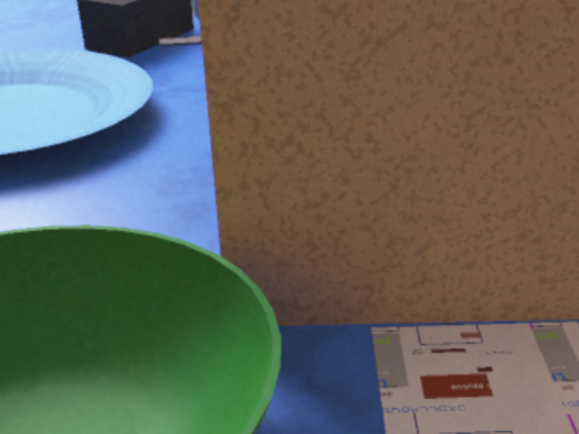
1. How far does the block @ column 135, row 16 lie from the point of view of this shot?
approx. 28 inches
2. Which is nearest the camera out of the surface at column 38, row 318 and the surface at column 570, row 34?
the surface at column 570, row 34
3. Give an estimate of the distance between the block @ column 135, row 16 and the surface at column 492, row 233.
approx. 18 inches
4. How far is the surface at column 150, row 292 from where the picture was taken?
approx. 14 inches
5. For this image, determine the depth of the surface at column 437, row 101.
approx. 13 inches
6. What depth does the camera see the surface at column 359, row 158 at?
approx. 13 inches
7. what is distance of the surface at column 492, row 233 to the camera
approx. 14 inches
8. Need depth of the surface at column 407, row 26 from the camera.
approx. 12 inches
